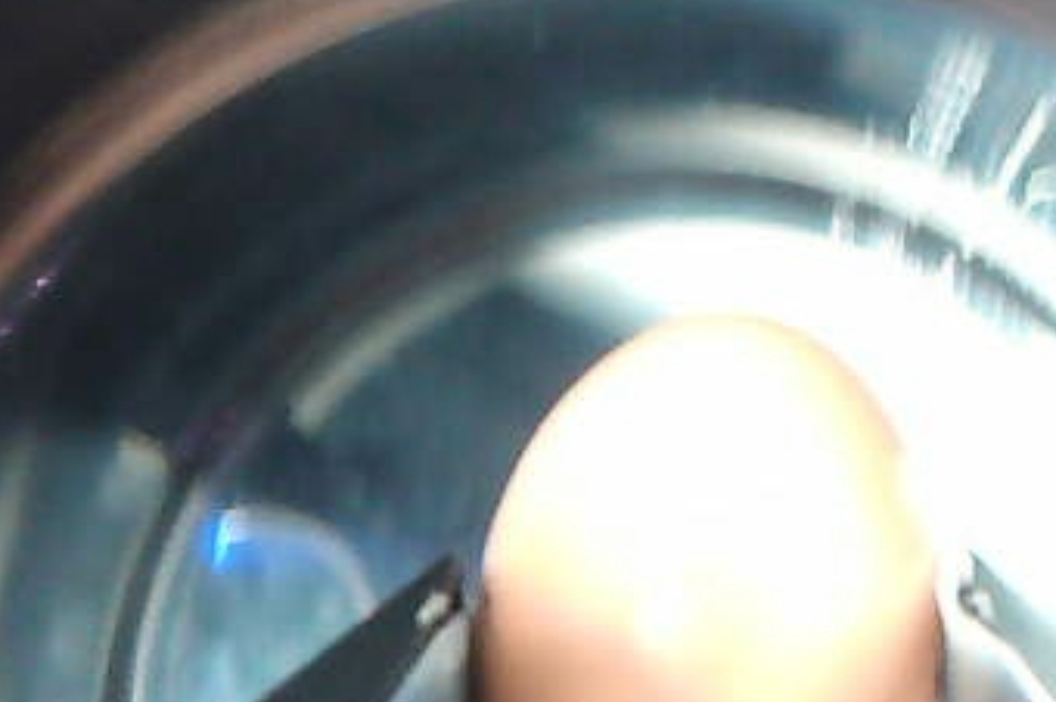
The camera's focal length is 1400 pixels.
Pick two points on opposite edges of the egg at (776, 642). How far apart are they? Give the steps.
Actual span ~ 3.9 cm
Edges: (476, 642), (939, 642)
Span in pixels = 939 - 476 = 463 px
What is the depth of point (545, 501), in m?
0.116
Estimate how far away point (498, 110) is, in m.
0.181
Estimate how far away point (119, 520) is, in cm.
17.6
